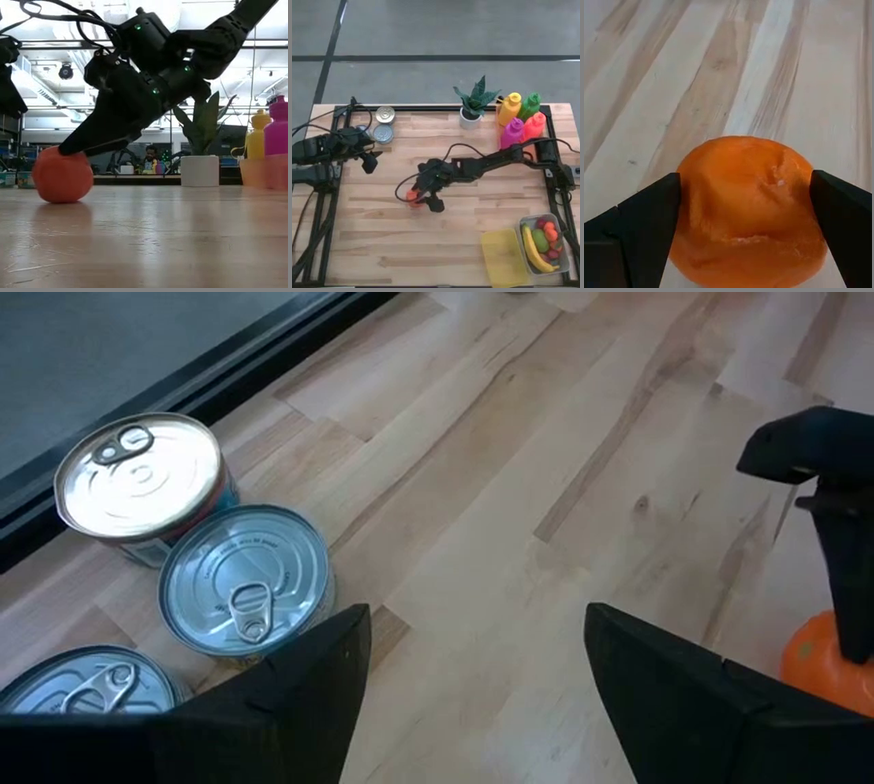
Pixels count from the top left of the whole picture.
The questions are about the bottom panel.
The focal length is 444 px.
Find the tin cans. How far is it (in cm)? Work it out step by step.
Pixel: (246, 578)
Edges: (169, 627), (320, 534)
Apparent span = √((320 − 169)² + (627 − 534)²) = 177 px
Real span ≈ 8.5 cm
Distance from the camera = focal length × real span ÷ apparent span = 444 × 8.5 ÷ 177 = 21.3 cm
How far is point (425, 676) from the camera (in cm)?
23.9
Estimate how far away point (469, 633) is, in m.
0.252
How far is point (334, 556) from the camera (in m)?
0.271
